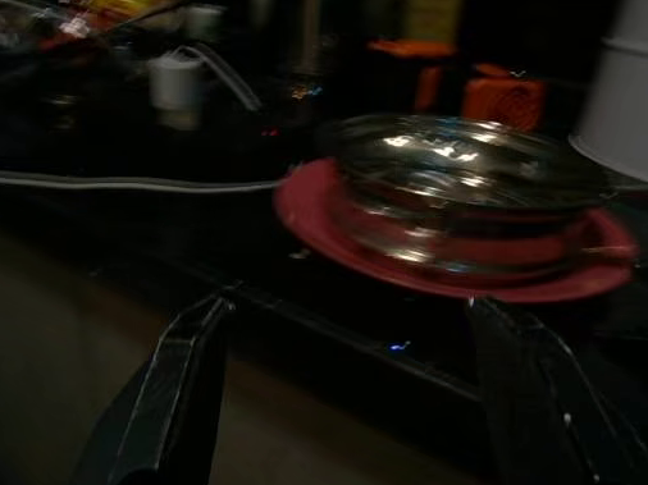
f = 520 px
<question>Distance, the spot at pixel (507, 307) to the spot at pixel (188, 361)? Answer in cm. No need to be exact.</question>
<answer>Roughly 6 cm in a straight line.</answer>
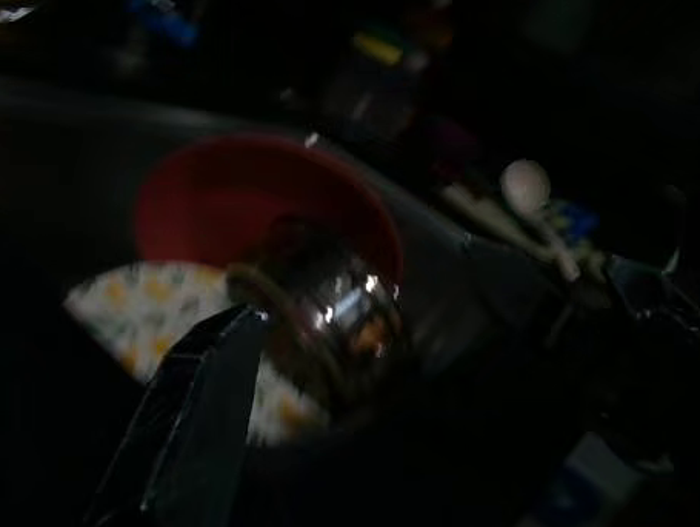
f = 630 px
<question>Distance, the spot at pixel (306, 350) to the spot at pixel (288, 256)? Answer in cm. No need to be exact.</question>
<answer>Roughly 6 cm in a straight line.</answer>
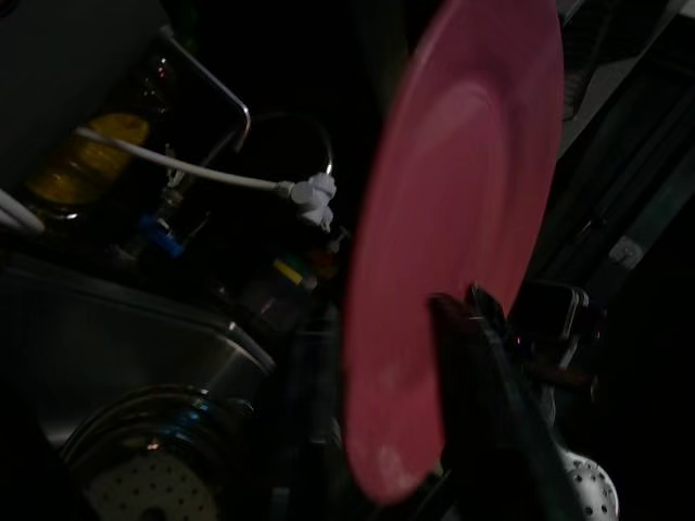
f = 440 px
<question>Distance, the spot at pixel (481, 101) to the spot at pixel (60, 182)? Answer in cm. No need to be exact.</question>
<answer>Roughly 47 cm in a straight line.</answer>
